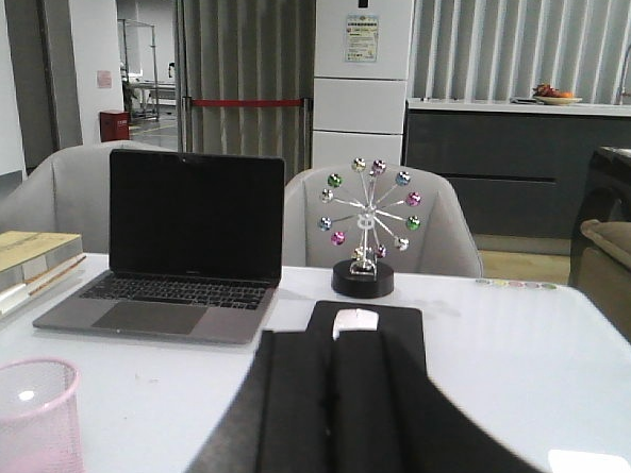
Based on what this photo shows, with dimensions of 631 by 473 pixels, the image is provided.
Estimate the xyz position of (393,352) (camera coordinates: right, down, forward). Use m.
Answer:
(0.016, 0.023, 0.105)

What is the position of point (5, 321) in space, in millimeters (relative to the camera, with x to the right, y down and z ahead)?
(-431, 118, 741)

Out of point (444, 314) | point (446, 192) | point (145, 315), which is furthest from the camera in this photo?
point (446, 192)

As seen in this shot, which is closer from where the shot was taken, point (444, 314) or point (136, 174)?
point (444, 314)

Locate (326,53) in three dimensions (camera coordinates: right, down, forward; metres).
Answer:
(0.066, -1.125, 3.212)

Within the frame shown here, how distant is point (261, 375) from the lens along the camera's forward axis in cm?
9.8

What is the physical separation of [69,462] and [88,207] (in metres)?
0.94

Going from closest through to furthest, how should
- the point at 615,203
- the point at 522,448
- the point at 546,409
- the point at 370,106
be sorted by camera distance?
the point at 522,448, the point at 546,409, the point at 615,203, the point at 370,106

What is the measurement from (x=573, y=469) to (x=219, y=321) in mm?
454

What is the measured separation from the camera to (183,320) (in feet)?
2.41

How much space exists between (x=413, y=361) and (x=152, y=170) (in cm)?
84.0

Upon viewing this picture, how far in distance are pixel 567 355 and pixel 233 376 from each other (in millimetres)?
432

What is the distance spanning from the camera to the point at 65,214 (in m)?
1.26

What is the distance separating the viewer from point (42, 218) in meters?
1.24

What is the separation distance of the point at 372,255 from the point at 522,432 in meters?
0.39

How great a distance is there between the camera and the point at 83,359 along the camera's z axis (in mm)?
652

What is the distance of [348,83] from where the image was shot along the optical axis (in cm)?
323.8

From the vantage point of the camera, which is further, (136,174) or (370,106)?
(370,106)

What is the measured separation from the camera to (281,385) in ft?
0.31

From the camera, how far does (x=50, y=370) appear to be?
470 mm

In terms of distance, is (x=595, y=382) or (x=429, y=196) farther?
(x=429, y=196)

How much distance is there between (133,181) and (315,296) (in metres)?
0.36

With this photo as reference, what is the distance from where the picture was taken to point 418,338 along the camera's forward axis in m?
0.72
